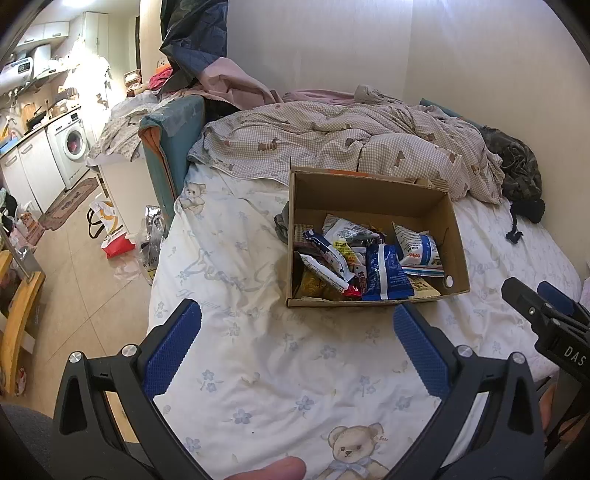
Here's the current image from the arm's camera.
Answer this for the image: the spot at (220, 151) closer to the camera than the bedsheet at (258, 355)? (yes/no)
no
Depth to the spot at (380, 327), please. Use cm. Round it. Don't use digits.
thirty-one centimetres
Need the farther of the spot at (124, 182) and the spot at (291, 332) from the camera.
the spot at (124, 182)
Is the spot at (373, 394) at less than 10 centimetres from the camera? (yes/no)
no
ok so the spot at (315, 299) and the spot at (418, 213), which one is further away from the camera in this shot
the spot at (418, 213)
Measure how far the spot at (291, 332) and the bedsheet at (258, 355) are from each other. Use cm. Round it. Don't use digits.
six centimetres
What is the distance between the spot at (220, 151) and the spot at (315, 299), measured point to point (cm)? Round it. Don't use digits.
sixty-one centimetres
